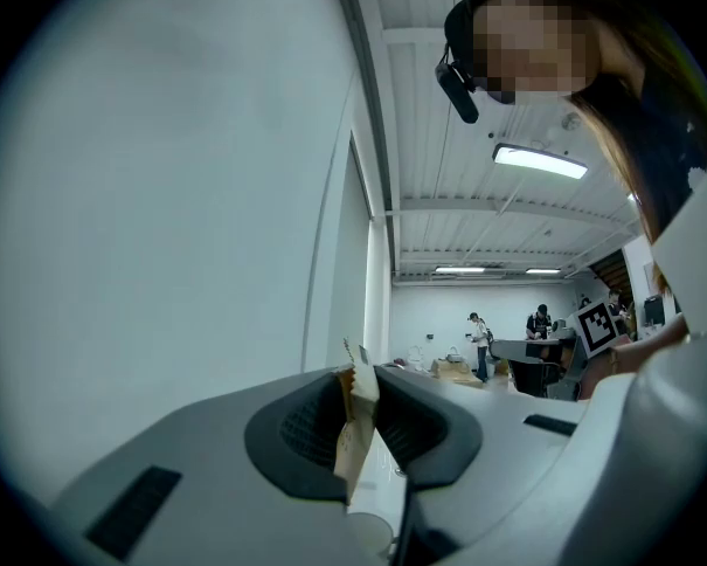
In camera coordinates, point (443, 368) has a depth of 2.63 m.
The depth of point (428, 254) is 3.97 m.
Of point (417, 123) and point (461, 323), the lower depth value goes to point (417, 123).
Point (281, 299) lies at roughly 0.22 m from the camera.
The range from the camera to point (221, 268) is 0.13 m.
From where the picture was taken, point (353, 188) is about 1.41 m away.
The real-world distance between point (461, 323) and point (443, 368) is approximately 2.53 m.
